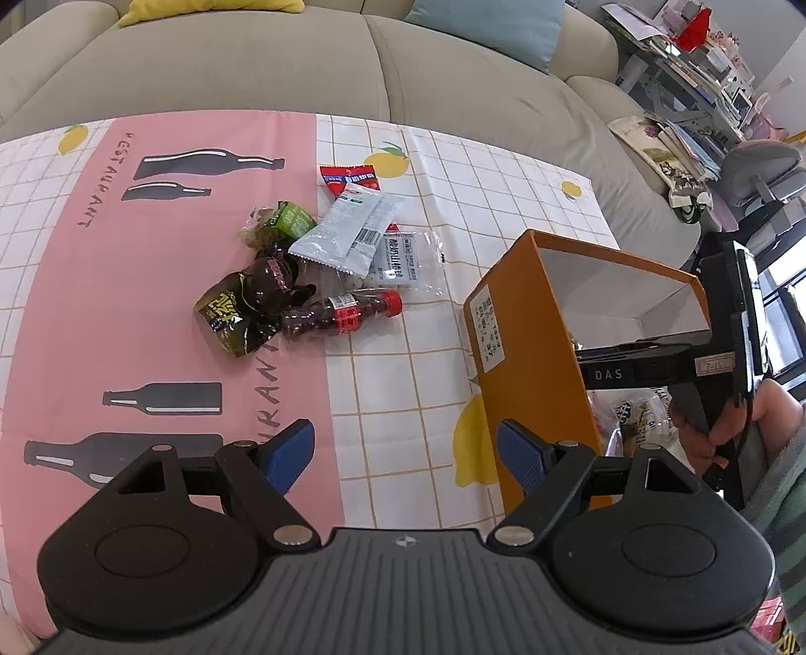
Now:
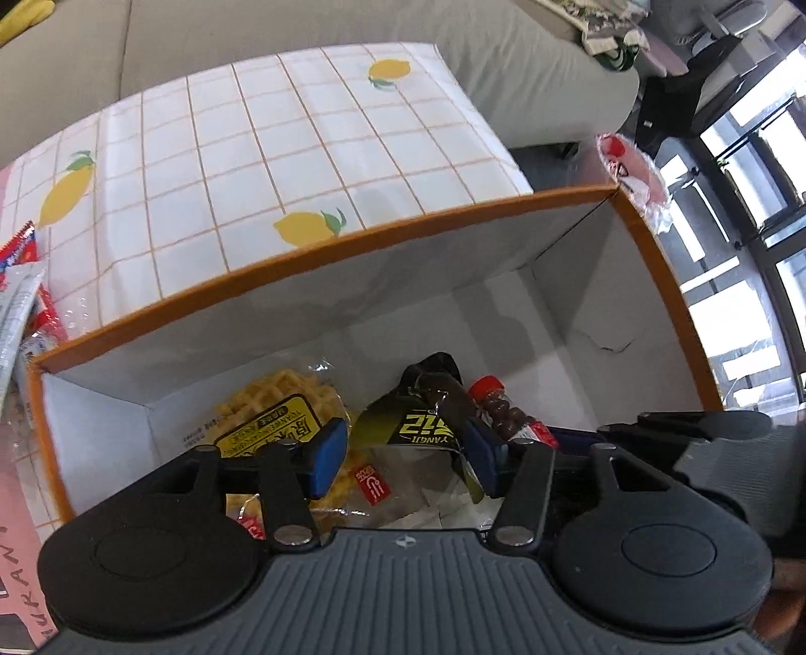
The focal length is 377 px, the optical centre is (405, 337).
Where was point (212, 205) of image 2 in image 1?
[498, 225]
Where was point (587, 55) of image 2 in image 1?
[669, 207]
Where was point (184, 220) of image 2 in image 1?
[484, 225]
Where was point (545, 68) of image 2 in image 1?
[641, 213]
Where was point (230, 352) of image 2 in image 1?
hidden
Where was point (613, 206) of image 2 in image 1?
[692, 288]
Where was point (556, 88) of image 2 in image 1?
[644, 229]
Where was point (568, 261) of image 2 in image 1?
[663, 316]
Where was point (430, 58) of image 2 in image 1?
[589, 189]
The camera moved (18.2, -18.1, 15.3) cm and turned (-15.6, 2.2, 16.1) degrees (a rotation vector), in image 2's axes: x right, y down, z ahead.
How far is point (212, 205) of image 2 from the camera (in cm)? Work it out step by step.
Match in image 1: (498, 225)
Lens distortion: too large to triangulate
Depth ≈ 23.7 cm
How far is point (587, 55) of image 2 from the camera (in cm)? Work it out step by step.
Match in image 1: (669, 207)
Lens distortion: too large to triangulate
Depth ≈ 53.7 cm
